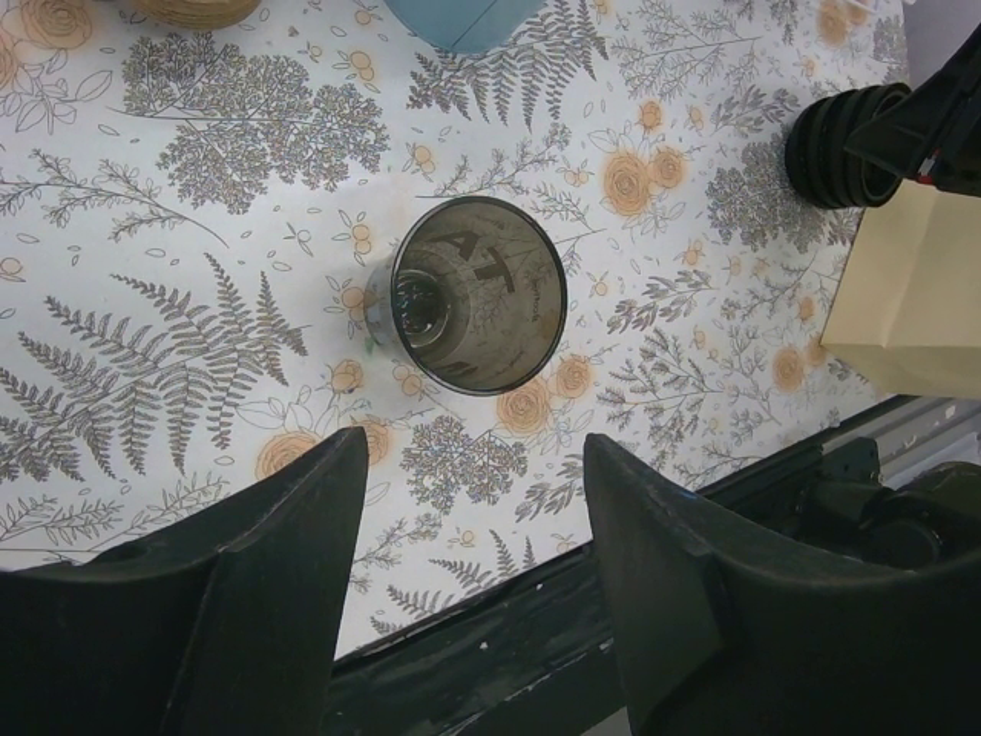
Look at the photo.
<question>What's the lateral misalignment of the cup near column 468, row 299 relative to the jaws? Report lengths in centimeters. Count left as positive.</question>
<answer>+0.6</answer>
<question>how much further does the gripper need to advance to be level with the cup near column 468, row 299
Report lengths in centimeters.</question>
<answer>17.5</answer>
